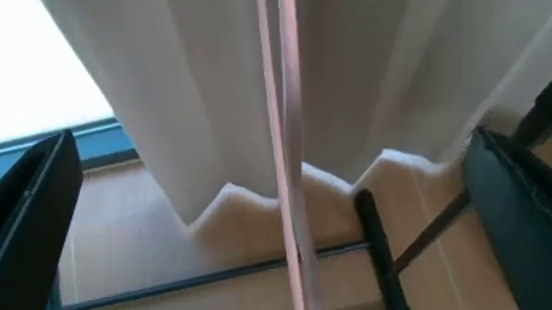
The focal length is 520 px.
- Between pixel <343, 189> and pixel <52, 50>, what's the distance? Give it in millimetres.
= 702
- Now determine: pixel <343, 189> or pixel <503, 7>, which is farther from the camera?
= pixel <343, 189>
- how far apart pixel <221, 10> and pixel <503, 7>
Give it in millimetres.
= 414
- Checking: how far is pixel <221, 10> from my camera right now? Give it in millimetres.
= 617
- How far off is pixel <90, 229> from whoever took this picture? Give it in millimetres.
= 1193
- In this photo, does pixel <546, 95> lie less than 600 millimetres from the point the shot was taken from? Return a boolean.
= True
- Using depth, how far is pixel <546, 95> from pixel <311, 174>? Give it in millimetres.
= 834
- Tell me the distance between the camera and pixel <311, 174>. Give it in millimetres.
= 1257
